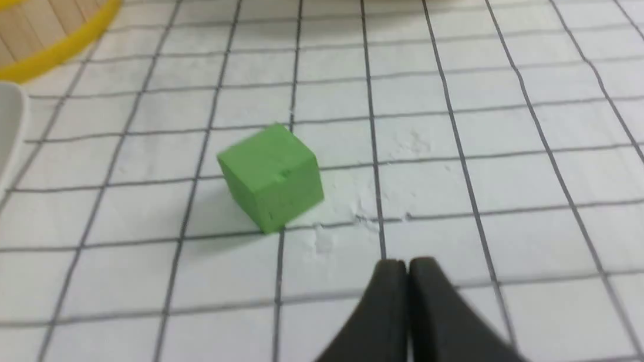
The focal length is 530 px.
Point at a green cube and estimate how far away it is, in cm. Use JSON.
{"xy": [271, 177], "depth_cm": 22.4}
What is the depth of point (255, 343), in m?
0.21
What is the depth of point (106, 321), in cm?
21.5
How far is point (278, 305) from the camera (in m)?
0.22
